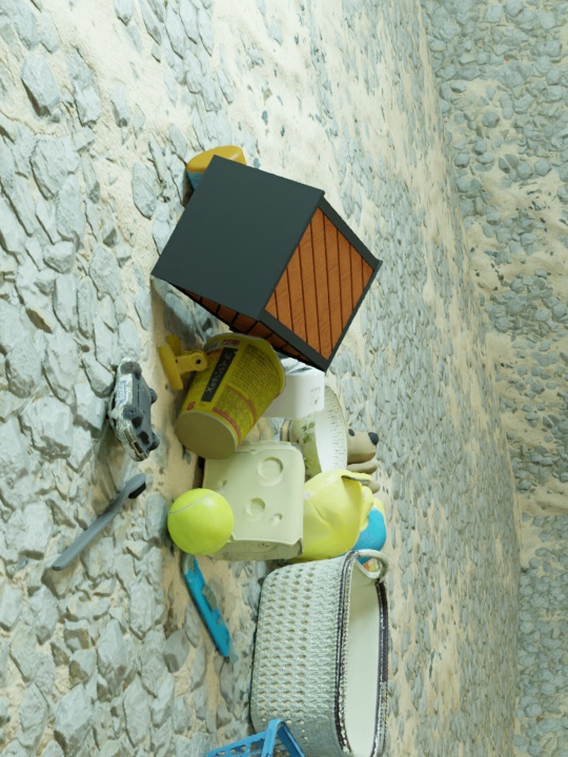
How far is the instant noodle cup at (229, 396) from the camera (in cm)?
102.1
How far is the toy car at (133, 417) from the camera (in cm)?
87.6
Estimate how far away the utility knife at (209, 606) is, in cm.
101.8
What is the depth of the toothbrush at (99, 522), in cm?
83.4
